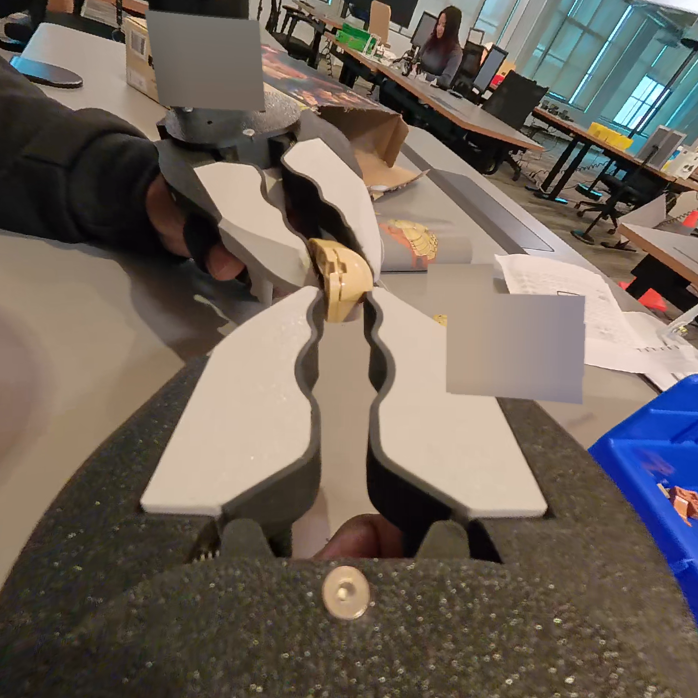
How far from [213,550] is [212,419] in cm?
2.3

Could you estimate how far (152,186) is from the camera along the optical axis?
237 mm

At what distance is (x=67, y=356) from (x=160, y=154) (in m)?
0.115

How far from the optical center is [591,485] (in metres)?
0.070

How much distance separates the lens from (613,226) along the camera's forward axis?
4623 mm

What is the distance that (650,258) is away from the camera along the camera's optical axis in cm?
152.3

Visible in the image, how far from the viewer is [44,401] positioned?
0.614 feet

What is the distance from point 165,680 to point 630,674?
51mm

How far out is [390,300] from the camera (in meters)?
0.118

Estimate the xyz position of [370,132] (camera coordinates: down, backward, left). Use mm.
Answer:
(-361, -627, -36)

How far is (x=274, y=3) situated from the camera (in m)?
3.688

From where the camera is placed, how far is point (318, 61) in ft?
14.440

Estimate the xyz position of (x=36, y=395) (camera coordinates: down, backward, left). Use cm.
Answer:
(2.0, -18.7, 14.8)

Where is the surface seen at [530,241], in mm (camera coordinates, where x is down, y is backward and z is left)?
(-169, -598, -279)

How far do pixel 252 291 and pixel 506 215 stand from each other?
0.581 metres

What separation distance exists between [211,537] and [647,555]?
0.066 meters

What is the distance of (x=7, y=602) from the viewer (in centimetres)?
5.4
